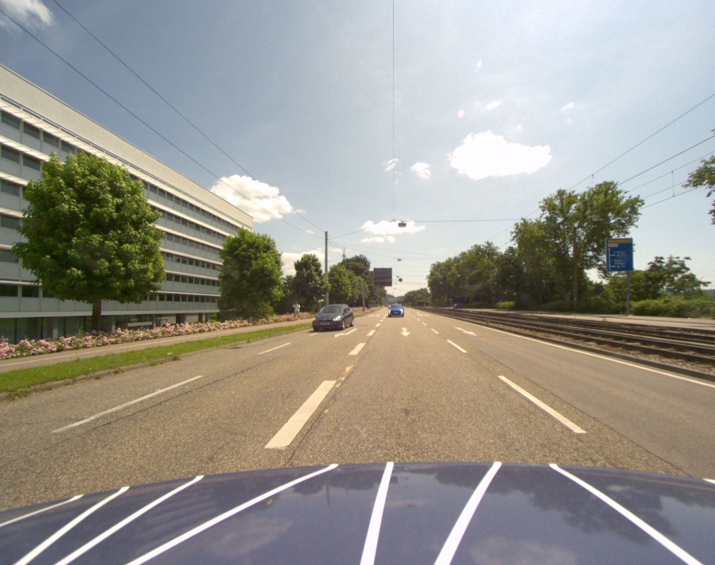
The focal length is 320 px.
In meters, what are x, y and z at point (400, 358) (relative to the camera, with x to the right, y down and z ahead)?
(1.33, 2.25, 9.14)

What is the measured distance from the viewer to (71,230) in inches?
566

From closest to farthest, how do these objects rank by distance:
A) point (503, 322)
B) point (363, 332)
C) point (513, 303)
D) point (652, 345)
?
point (652, 345) < point (363, 332) < point (503, 322) < point (513, 303)

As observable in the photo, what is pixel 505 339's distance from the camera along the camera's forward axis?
12.7 metres

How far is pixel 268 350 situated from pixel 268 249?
16446 millimetres

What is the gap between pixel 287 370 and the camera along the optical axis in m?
8.22

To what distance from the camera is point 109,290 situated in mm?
14506

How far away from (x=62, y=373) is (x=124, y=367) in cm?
118

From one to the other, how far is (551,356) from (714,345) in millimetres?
6939

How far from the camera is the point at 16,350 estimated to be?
11686mm

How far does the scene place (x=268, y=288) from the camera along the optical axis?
2579cm

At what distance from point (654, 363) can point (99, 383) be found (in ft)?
44.2

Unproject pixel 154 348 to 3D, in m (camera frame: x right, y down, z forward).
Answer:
(-7.76, 2.63, 13.13)

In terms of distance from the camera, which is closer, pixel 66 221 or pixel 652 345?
pixel 652 345

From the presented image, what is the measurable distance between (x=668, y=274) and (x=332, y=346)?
147ft

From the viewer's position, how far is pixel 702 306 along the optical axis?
22.4 m

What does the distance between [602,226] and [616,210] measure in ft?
8.27

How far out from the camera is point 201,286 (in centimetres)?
6530

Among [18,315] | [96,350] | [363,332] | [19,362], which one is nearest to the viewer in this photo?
[19,362]

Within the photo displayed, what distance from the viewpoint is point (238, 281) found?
2501cm

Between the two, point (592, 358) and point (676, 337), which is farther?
point (676, 337)

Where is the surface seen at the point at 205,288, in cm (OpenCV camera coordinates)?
(-2940, 144, 6669)

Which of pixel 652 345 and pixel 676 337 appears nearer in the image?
pixel 652 345
